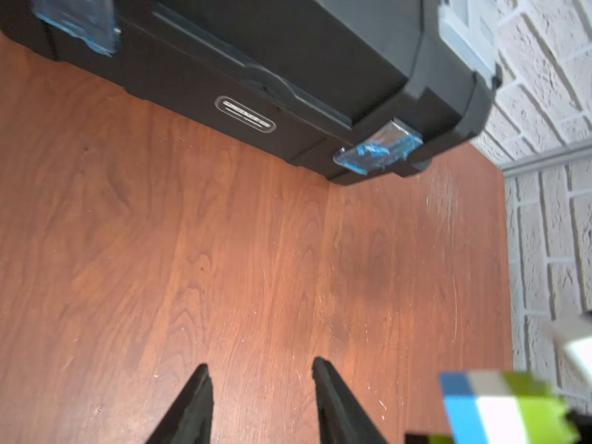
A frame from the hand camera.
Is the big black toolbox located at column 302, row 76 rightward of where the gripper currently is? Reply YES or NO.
YES

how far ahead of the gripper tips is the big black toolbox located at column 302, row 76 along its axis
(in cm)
15.0 centimetres

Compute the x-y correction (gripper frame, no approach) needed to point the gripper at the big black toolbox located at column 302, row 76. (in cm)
2.6 centimetres to the right, 9.7 centimetres up

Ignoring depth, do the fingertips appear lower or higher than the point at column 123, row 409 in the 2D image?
higher

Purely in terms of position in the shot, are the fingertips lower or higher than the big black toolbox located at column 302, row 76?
lower

